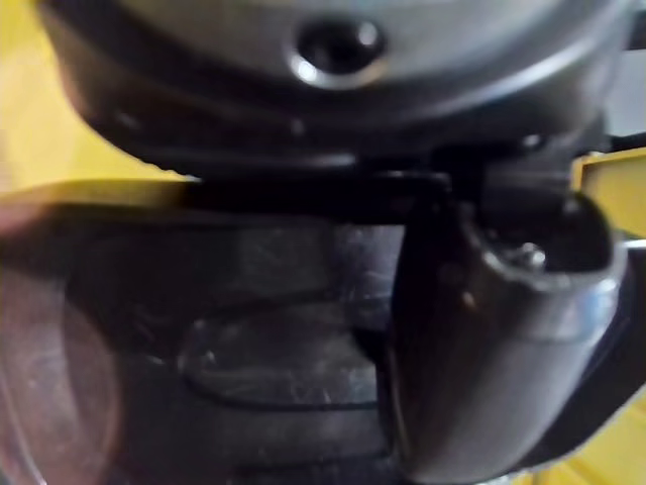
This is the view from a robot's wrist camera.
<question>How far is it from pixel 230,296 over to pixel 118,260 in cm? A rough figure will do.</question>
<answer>3</answer>
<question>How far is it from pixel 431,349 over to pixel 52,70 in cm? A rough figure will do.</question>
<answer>22</answer>
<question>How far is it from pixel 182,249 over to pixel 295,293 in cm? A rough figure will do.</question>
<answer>4</answer>
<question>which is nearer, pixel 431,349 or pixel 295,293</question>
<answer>pixel 431,349</answer>
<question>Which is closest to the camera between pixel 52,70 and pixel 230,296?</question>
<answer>pixel 230,296</answer>
